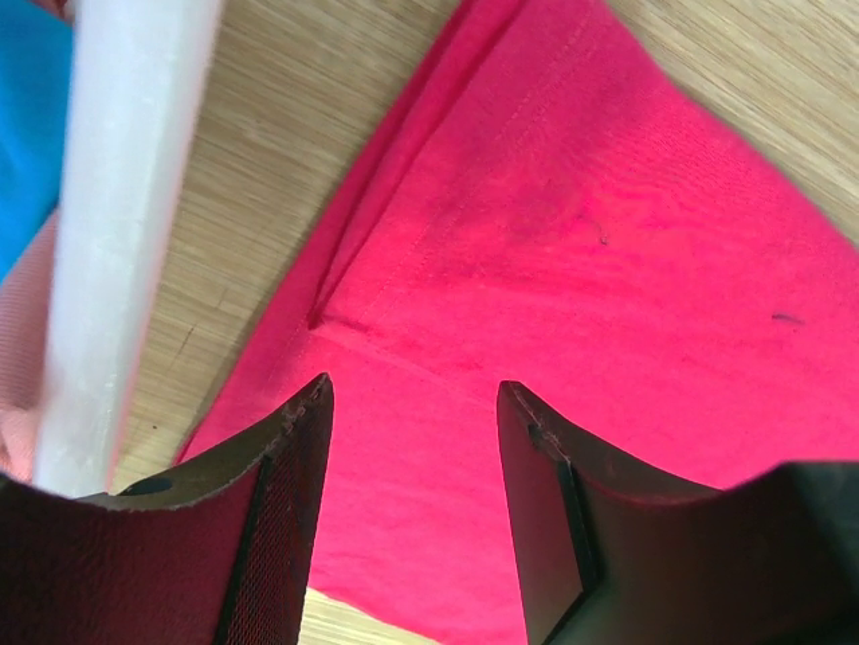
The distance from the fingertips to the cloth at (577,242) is 3 in.
